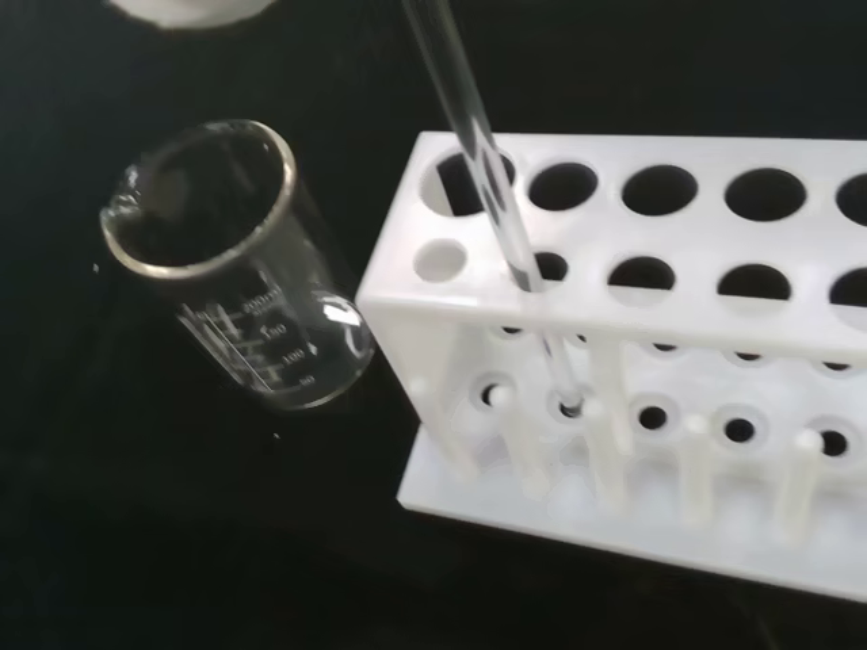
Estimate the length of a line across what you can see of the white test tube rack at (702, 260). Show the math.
True size ≈ 13.2 cm
Edge pixels: (610, 548), (618, 136)
Size in the image = √((618 - 610)² + (548 - 136)²) = 412 px
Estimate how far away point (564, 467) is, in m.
0.288
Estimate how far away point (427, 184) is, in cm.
27.2
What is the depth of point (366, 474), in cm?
31.0
